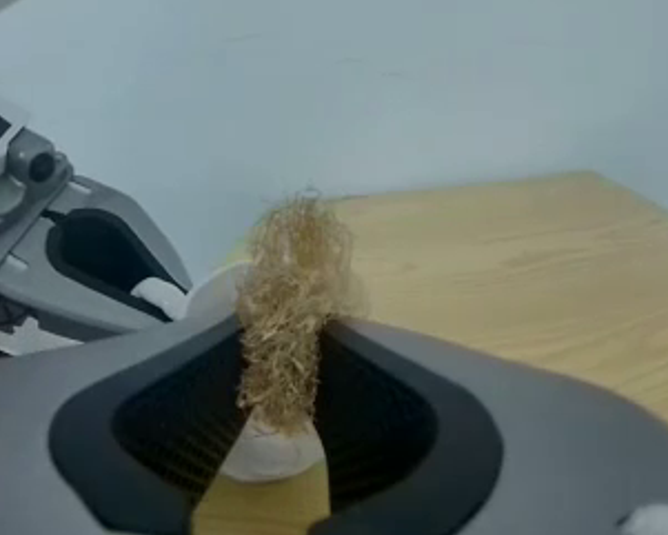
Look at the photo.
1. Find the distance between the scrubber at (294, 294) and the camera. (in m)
0.104
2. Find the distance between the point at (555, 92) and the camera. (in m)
0.470
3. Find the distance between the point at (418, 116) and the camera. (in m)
0.513
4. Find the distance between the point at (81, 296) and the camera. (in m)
0.140
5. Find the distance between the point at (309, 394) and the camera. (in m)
0.114
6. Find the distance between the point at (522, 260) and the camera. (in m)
0.349
